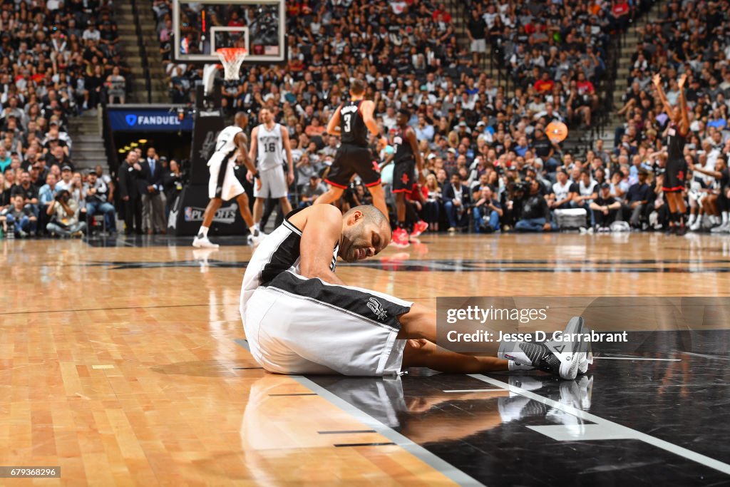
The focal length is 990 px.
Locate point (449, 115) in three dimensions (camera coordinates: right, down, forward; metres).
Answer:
(2.04, -3.09, 24.02)

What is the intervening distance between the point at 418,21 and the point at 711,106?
27.9ft

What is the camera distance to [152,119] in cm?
2345

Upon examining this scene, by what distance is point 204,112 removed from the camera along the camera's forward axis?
58.6 feet

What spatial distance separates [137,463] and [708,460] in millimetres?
1631

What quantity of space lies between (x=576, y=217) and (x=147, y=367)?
16.8 m

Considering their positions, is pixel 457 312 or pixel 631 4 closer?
pixel 457 312

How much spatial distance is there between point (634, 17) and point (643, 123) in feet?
20.7

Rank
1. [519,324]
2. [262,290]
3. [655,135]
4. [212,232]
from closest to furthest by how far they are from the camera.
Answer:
[262,290] < [519,324] < [212,232] < [655,135]

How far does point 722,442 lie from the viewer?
304cm

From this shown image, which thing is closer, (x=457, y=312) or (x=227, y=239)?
(x=457, y=312)

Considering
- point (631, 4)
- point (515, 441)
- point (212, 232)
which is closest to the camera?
point (515, 441)

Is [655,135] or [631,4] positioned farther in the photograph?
[631,4]

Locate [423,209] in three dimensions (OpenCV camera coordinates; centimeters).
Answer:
(122, -71, 2062)

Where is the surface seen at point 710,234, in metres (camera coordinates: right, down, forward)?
(6.35, -0.17, 18.23)

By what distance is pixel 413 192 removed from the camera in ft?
51.1

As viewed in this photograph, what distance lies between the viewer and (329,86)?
24.5 metres

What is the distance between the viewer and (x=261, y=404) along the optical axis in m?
3.75

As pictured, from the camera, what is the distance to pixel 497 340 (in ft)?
14.4

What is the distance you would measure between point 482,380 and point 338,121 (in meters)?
9.45

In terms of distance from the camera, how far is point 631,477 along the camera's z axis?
2.66m

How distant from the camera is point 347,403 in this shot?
12.2 ft

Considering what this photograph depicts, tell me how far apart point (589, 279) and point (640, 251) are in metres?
4.57
